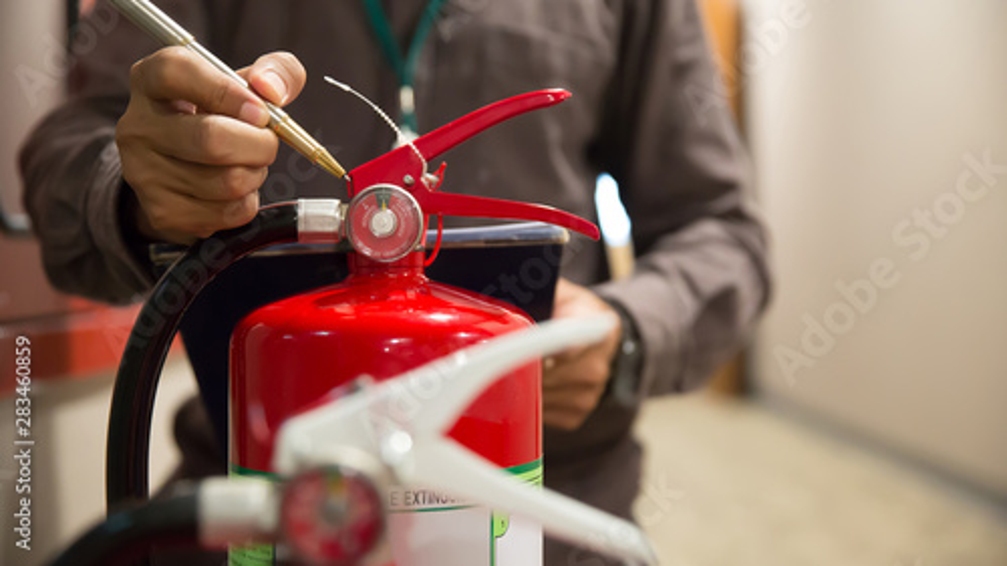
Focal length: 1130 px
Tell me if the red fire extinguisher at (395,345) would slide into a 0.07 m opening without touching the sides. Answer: No
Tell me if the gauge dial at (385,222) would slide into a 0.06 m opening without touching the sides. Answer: Yes
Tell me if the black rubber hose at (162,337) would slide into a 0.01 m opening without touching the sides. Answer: No
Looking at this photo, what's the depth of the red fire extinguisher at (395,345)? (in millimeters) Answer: The range from the camera to the red fire extinguisher at (395,345) is 512 mm.
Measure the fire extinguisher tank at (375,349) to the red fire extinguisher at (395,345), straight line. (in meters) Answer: Going straight from the fire extinguisher tank at (375,349) to the red fire extinguisher at (395,345) covers 0.009 m.
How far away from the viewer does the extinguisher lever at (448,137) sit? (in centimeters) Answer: Looking through the camera, the extinguisher lever at (448,137) is about 54.6 cm away.
